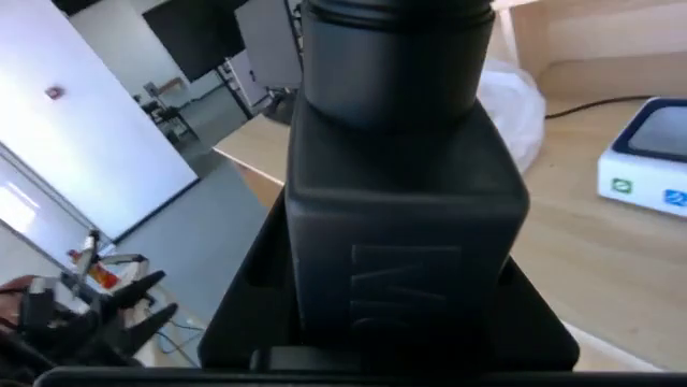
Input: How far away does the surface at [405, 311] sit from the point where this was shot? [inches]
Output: 2.7 in
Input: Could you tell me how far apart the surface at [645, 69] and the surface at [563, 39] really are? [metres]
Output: 0.165 m
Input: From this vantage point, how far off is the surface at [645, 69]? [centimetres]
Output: 50.9 cm
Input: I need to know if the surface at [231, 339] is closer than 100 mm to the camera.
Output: yes
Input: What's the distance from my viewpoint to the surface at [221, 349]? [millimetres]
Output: 66 mm
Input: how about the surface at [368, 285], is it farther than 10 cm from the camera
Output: no
